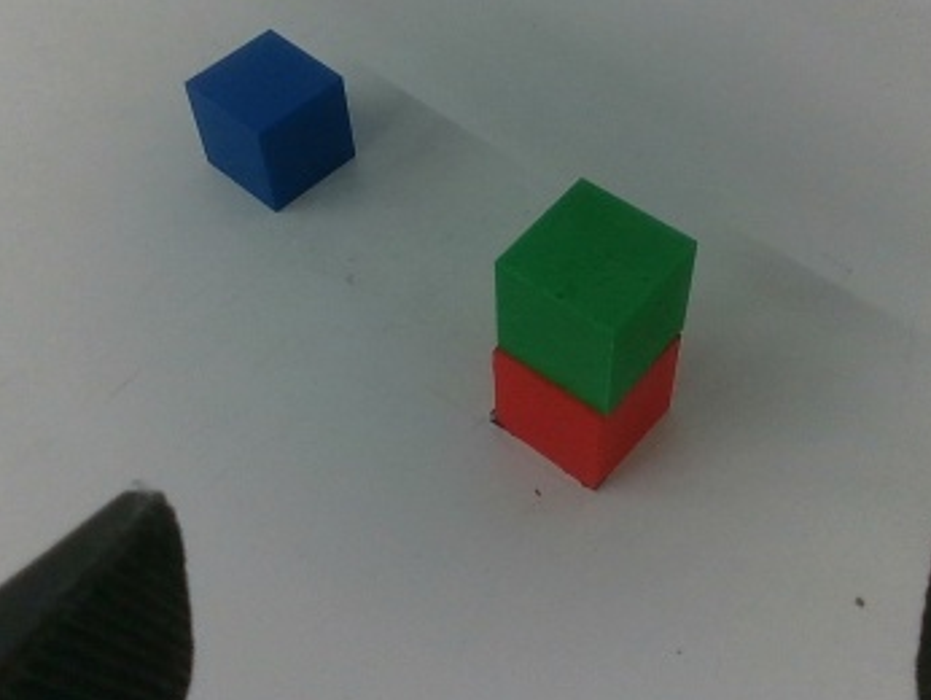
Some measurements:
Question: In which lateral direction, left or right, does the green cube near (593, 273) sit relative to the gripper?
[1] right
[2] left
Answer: [1]

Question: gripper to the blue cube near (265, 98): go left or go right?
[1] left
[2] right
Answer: [1]

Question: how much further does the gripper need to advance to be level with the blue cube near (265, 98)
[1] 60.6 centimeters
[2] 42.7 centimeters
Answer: [2]

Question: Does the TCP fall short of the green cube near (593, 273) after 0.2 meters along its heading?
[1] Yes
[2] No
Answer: [1]

